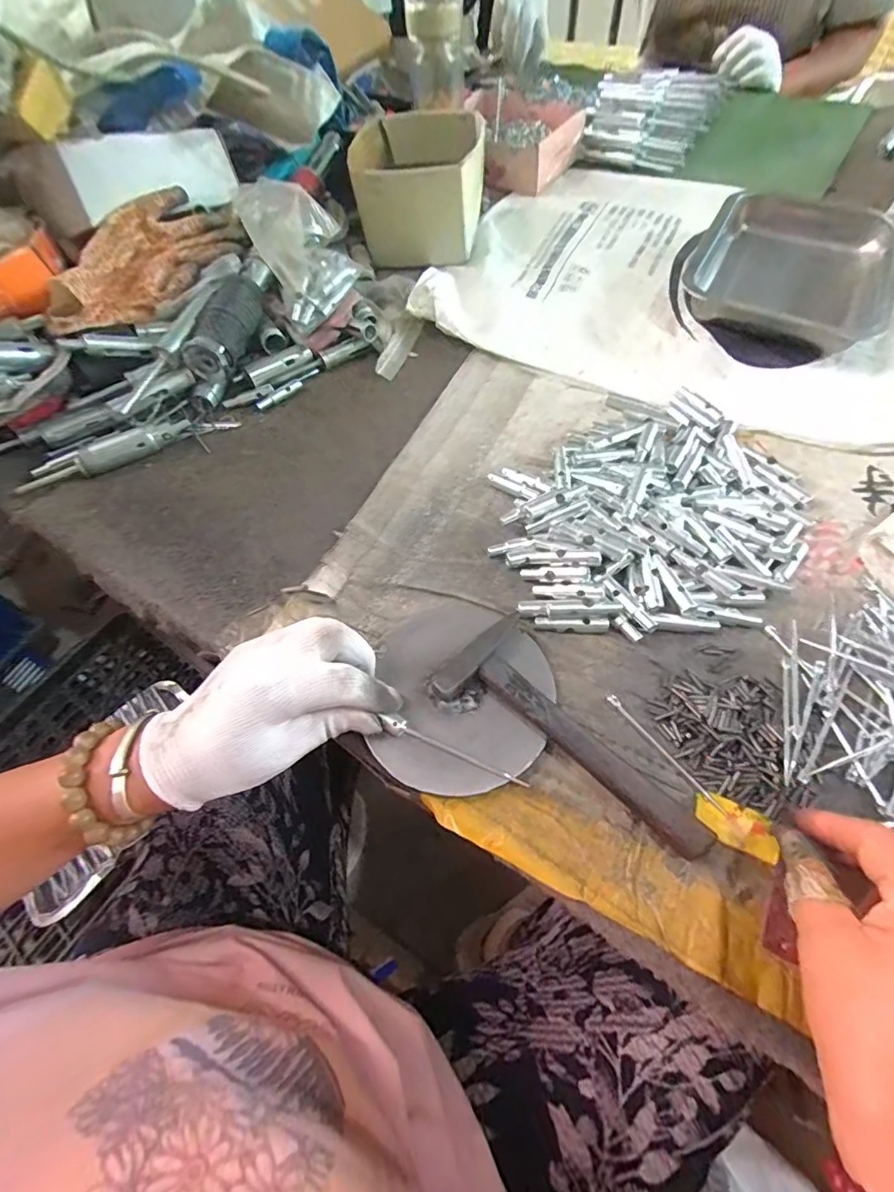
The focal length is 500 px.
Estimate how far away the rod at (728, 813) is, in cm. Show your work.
Edges: (607, 702), (775, 840)
True size ≈ 13.2 cm
Size in pixels = sqrt((775 - 607)^2 + (840 - 702)^2) = 217 px
Distance from the camera = focal length * true size / size in pixels = 500 * 13.2 / 217 = 30.4 cm
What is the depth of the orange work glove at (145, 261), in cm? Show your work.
Edges: (59, 336), (226, 206)
True size ≈ 20.6 cm
Size in pixels = sqrt((226 - 59)^2 + (336 - 206)^2) = 212 px
Distance from the camera = focal length * true size / size in pixels = 500 * 20.6 / 212 = 48.6 cm
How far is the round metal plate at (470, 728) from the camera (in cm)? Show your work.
Edges: (459, 601), (459, 798)
True size ≈ 12.9 cm
Size in pixels = 798 - 601 = 197 px
Distance from the camera = focal length * true size / size in pixels = 500 * 12.9 / 197 = 32.7 cm
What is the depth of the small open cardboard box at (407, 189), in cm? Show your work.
Edges: (416, 110), (416, 269)
True size ≈ 20.0 cm
Size in pixels = 269 - 110 = 159 px
Distance from the camera = focal length * true size / size in pixels = 500 * 20.0 / 159 = 62.9 cm
